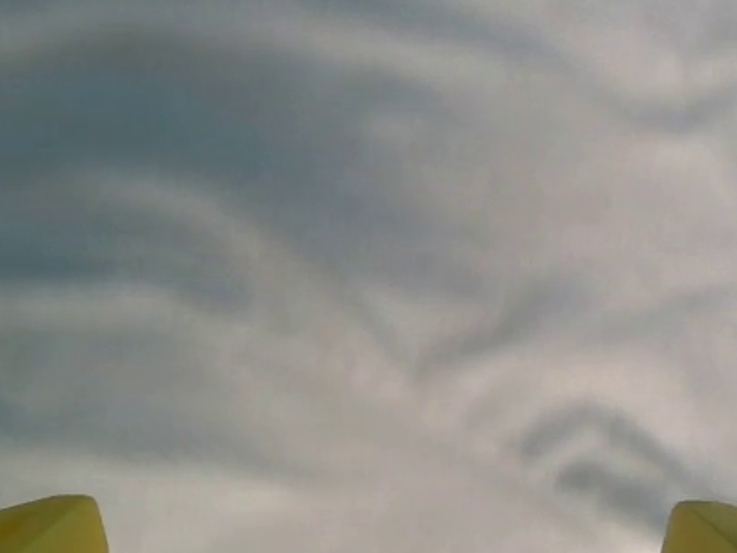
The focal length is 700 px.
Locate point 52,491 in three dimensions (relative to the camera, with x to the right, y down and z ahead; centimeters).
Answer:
(-6.6, 4.5, 14.5)

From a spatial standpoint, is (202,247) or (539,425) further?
(539,425)

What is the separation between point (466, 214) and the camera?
187 mm

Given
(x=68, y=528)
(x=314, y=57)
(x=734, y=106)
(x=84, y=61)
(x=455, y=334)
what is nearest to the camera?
(x=68, y=528)

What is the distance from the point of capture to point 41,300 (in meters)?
0.143

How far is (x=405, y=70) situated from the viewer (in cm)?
17.8

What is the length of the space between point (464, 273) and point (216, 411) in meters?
0.074

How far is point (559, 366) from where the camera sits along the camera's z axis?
0.204 meters

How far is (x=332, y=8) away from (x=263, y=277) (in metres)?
0.067

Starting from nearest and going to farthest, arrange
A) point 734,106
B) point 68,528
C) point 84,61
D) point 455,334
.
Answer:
point 68,528 → point 84,61 → point 455,334 → point 734,106

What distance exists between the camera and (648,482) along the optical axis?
0.222 m

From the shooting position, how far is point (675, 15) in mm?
219

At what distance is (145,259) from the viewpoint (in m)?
0.152

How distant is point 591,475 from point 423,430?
6.3cm

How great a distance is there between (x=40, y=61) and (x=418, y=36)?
9.0cm

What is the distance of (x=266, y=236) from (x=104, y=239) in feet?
0.118

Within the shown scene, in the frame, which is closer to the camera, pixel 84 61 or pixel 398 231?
pixel 84 61

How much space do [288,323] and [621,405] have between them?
0.114m

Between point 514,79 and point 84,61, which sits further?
point 514,79

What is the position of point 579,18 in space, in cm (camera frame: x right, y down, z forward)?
(6.1, -7.5, 20.2)

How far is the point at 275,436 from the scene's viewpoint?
0.545 ft

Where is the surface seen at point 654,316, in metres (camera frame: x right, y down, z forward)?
(0.091, 0.013, 0.220)

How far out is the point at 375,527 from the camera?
0.179 metres
